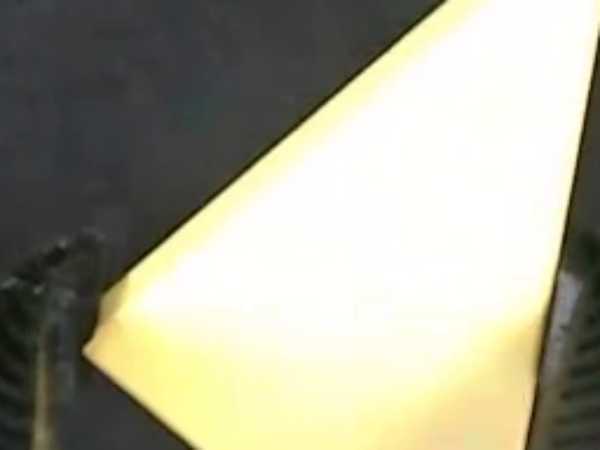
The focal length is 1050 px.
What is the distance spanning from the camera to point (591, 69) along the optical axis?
0.12 m

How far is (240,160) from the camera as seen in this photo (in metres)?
0.13

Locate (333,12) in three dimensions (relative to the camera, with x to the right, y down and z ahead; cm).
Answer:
(0.4, -2.5, 12.1)

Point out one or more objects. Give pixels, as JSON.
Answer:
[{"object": "yellow triangle", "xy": [420, 158]}]

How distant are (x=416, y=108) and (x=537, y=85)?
13mm

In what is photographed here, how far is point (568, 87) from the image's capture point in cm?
11.4

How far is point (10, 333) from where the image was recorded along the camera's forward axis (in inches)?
4.26

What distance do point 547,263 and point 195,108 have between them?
0.04 m

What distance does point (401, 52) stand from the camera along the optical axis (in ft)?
0.39

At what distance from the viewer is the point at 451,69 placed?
0.11 metres

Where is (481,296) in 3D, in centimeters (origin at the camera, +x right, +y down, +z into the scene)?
(2.1, 0.8, 12.4)

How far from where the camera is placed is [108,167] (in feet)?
0.42

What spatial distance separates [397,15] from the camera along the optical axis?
121 millimetres

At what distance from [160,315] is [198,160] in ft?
0.06
